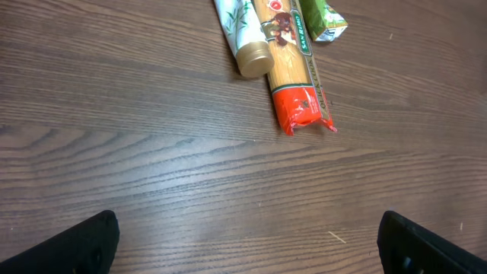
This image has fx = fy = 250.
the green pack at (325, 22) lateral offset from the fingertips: right 5 inches
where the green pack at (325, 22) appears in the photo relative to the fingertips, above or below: above
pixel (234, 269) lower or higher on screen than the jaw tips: lower
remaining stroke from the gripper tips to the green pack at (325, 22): 14 inches
